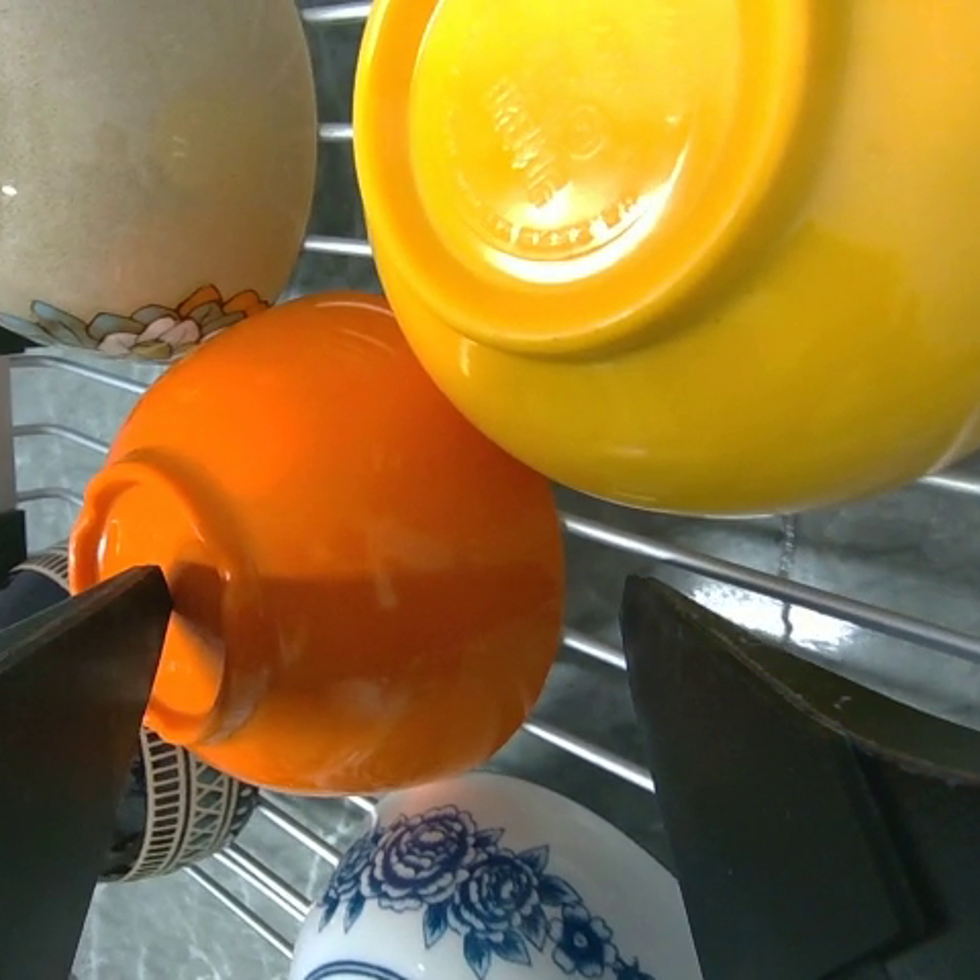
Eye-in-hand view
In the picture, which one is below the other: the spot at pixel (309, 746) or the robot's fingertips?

The spot at pixel (309, 746).

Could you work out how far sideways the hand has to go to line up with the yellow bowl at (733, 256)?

3.5 centimeters right.

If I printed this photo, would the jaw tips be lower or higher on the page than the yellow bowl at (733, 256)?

Lower.

